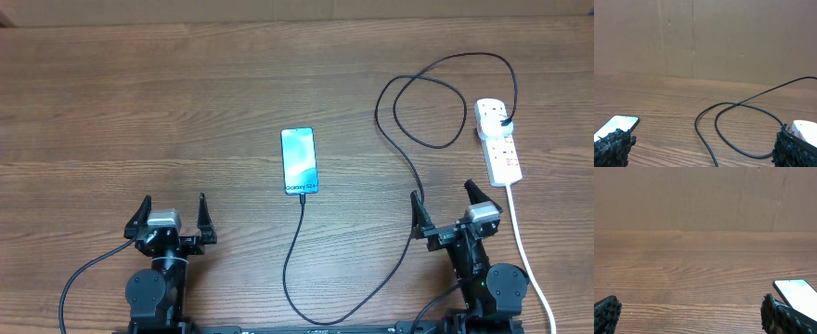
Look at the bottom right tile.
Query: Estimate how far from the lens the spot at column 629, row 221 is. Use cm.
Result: It's about 59.0 centimetres away.
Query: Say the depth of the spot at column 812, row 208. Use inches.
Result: It's about 23.9 inches away.
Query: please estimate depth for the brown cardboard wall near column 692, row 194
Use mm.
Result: Its depth is about 555 millimetres.
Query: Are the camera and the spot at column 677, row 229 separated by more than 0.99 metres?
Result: no
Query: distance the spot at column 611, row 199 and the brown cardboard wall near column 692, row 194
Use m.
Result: The distance is about 0.311 metres.
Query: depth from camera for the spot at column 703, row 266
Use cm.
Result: Approximately 40.8 centimetres.
